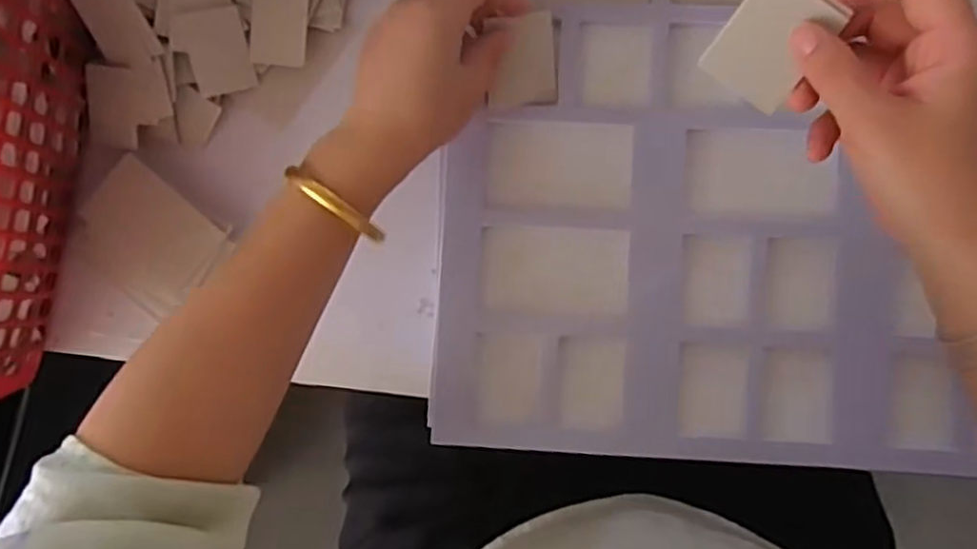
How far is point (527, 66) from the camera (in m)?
0.446
